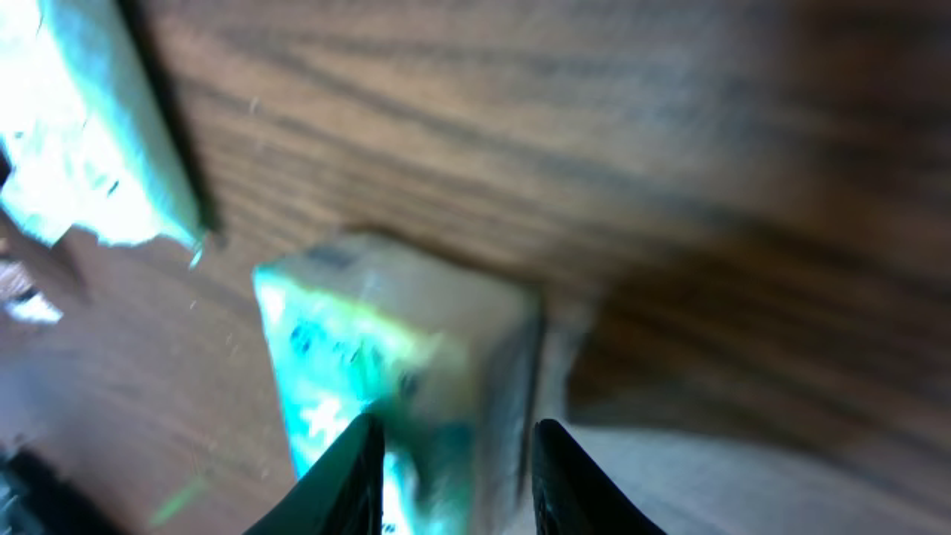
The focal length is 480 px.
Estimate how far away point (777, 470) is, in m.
0.08
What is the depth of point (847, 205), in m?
0.06
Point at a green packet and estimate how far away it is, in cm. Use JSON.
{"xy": [401, 333], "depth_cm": 8.1}
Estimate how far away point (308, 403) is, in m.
0.10
